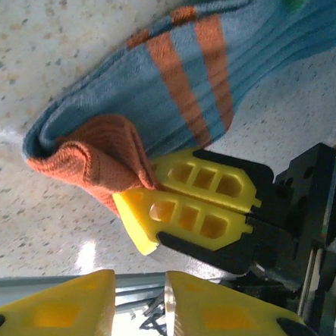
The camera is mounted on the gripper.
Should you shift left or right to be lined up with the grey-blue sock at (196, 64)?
right
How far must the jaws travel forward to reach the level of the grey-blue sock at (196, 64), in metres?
0.069 m
